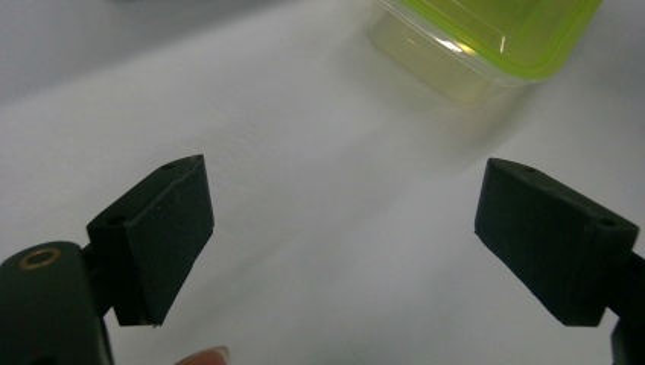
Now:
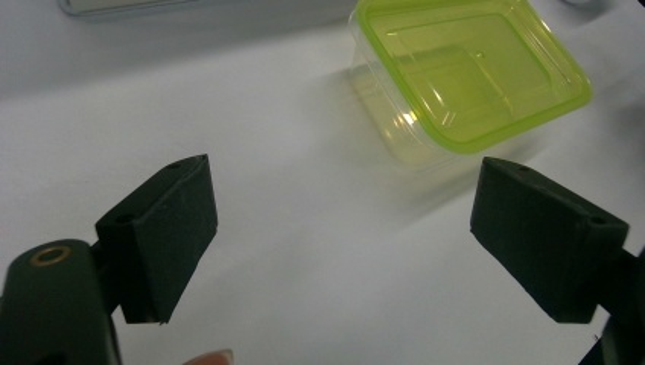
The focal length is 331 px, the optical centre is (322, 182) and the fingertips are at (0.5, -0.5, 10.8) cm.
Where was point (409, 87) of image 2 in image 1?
[451, 21]
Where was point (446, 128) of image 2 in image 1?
[509, 55]
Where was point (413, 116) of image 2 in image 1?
[469, 51]
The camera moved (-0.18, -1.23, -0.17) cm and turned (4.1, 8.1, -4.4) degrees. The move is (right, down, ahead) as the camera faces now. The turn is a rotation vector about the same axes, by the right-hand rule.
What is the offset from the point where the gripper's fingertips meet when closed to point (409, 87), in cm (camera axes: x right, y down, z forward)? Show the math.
In image 1: (451, 21)
Lens distortion: small
Without the rotation = (451, 21) rotated by (-4.1, -8.1, 4.4) degrees = (407, 63)
Shift in y = 63 - 87 = -24 px
Pixels from centre = 63 - 182 = -119 px
Depth = (focal length × move down - pixels from centre × move ahead) / shift = (331 × (-1.23) - (-119) × (-0.17)) / (-24) = (-407.13 - 20.23) / (-24) = -427.36 / (-24) = 17.8 cm
Right of the camera = (x - centre x) × depth / focal length = (409 - 322) × 17.8 / 331 = 4.7 cm
Down from the camera = (y - centre y) × depth / focal length = (87 - 182) × 17.8 / 331 = -5.1 cm
Offset = (right, down, depth) - fingertips = (4.7, -5.1, 17.8) - (0.5, -0.5, 10.8) = (4.2, -4.6, 7.0) cm
Would the fingertips close on that exact spot? no
